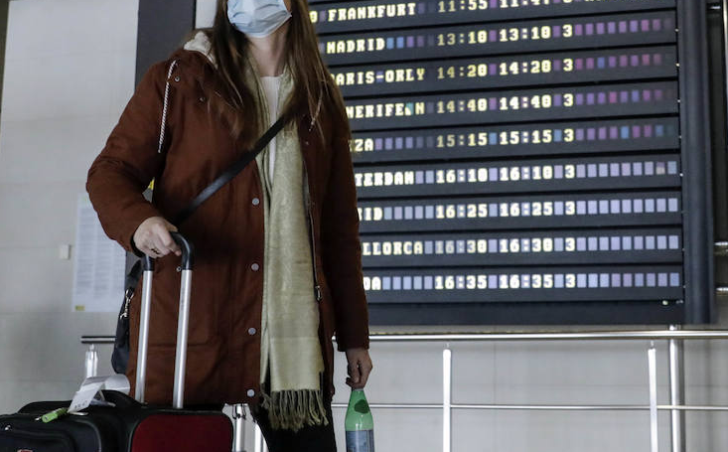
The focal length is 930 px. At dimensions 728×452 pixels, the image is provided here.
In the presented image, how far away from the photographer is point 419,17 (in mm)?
4886

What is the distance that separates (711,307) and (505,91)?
146cm

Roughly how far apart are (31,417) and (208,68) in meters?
0.70

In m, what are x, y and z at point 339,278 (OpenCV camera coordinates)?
(-0.05, 0.11, 1.89)

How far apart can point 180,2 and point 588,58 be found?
7.75 ft

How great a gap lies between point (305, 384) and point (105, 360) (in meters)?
4.76

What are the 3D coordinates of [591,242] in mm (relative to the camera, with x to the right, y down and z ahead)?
(1100, 83, 4446)

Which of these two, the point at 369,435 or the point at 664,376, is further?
the point at 664,376

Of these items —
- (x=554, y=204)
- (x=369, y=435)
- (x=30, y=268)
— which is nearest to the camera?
(x=369, y=435)

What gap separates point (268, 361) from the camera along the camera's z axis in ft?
5.38

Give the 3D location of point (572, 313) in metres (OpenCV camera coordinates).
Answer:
(1.01, 0.42, 4.41)

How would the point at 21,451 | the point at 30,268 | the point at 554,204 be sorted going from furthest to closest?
the point at 30,268 → the point at 554,204 → the point at 21,451

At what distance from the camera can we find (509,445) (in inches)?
203

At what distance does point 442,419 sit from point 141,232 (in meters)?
4.03

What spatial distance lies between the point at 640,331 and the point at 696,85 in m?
1.21

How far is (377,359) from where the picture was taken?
17.8 ft

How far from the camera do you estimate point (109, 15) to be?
21.7 ft

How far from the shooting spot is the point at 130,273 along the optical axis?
168 centimetres

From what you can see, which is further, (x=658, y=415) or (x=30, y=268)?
(x=30, y=268)

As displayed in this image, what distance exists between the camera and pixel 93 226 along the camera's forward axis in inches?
249

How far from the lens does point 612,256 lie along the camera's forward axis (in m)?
4.41

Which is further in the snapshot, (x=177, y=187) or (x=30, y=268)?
(x=30, y=268)

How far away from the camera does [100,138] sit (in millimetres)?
6366
